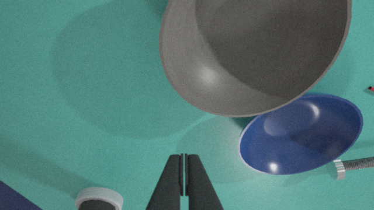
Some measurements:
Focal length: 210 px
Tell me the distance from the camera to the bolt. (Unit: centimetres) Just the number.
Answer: 32.8
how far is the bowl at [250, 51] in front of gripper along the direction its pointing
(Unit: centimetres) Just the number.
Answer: 14.2
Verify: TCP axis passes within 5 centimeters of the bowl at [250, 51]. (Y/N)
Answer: N
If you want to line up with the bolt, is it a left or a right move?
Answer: right
